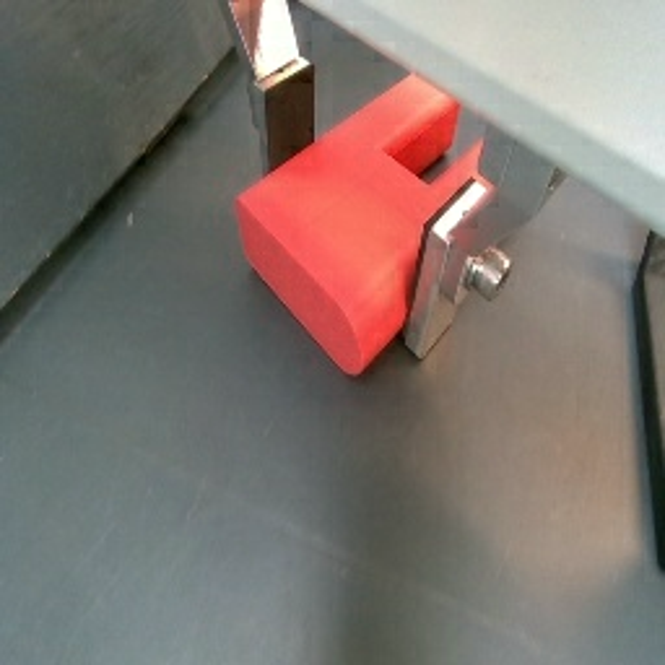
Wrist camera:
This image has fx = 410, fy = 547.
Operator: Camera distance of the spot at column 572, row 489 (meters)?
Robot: about 0.112 m
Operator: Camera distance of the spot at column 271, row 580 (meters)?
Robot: about 0.104 m
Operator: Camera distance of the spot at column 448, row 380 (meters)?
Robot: about 0.130 m
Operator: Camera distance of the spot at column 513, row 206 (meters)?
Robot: about 0.100 m
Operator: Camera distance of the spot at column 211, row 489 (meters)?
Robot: about 0.116 m
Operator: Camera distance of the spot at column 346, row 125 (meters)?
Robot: about 0.167 m
